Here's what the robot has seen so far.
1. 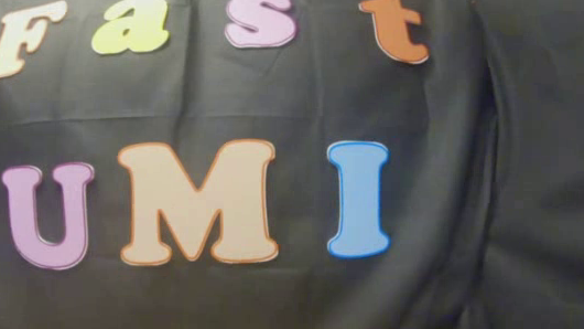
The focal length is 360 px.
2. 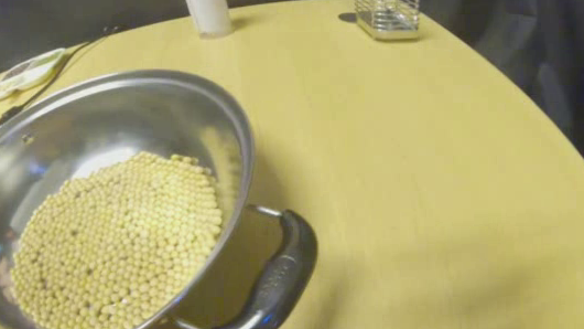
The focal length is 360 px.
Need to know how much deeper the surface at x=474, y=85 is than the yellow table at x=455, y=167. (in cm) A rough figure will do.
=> 10 centimeters
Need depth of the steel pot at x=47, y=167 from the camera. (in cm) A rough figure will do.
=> 28 centimeters
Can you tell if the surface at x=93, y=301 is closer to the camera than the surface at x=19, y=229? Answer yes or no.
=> yes
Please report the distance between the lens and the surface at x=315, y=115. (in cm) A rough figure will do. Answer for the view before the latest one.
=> 84 centimeters
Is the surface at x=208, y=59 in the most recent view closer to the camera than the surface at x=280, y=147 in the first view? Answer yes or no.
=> yes
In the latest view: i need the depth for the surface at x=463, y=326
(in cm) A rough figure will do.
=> 18 centimeters
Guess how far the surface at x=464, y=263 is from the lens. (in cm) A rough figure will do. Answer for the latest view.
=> 22 centimeters
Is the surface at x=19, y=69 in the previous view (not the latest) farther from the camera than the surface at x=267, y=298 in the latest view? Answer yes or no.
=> yes
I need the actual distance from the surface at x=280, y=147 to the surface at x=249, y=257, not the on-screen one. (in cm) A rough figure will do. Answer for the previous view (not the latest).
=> 29 centimeters
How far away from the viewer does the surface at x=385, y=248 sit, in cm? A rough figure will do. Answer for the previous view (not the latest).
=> 82 centimeters
